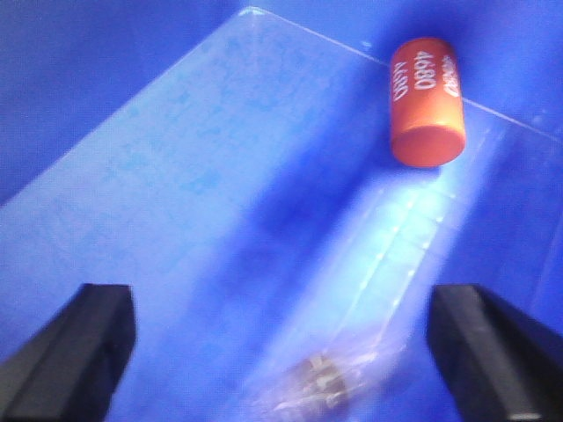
How much length does the capacitor have (millimetres)? Answer: 90
In this picture, how far from the camera is the capacitor (millimetres)? Answer: 300
